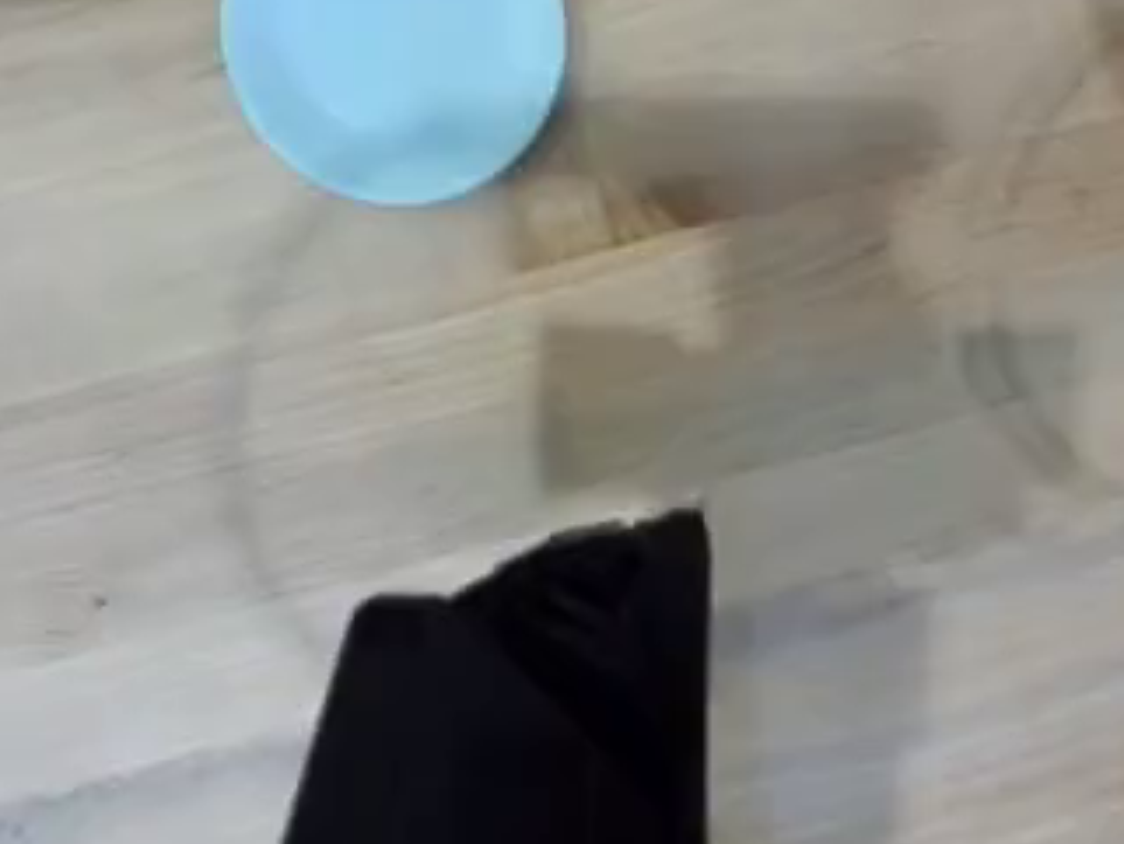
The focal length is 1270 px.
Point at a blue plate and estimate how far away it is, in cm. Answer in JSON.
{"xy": [393, 26], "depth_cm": 43.2}
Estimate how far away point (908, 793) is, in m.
0.490
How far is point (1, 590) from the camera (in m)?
0.457
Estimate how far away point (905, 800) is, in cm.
49.1
